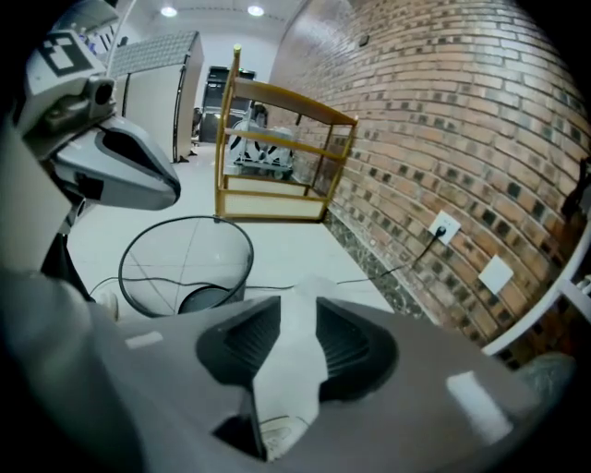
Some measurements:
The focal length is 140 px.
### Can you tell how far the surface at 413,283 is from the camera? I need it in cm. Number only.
44.1

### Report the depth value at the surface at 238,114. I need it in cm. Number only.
386.1

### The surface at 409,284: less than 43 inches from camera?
Yes.

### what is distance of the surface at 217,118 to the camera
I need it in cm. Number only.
363.4

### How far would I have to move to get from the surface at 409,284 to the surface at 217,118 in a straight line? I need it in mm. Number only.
6118

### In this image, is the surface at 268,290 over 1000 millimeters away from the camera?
No.

